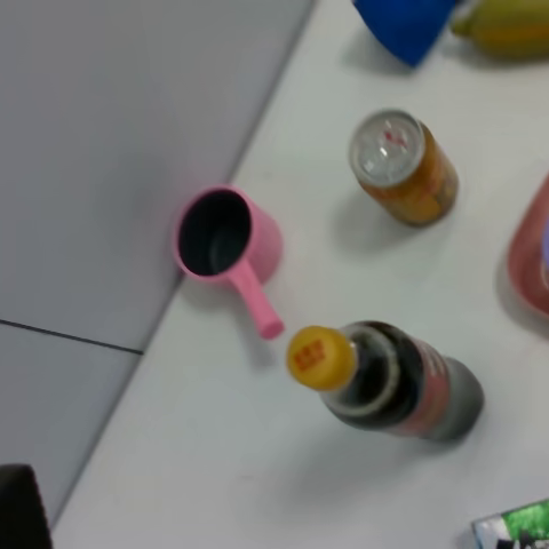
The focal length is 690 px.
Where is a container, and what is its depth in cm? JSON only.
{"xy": [398, 162], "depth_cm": 48.2}
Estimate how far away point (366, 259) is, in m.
0.589
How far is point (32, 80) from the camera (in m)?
0.466
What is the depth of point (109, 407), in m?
0.662
